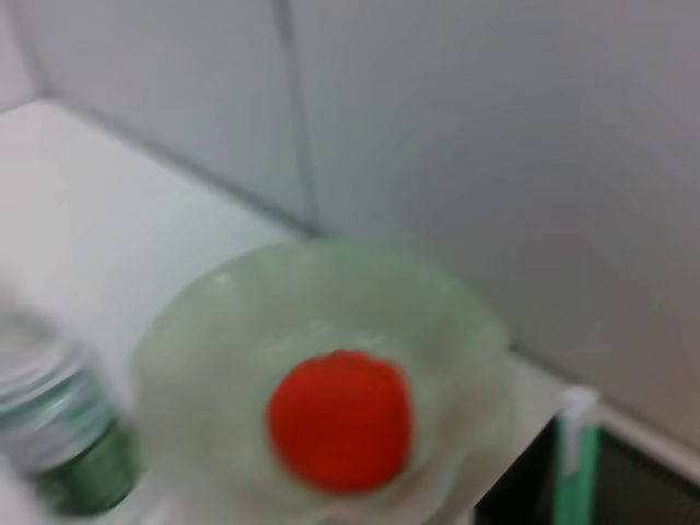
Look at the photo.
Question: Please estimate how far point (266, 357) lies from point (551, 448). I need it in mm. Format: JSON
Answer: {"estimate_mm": 214}

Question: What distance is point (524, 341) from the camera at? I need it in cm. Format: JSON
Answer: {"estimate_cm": 44.4}

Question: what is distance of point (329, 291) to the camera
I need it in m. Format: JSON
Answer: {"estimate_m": 0.456}

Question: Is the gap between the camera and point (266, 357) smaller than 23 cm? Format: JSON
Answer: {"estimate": false}

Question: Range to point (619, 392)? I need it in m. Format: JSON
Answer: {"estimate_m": 0.408}

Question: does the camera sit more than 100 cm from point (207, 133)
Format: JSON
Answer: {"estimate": false}

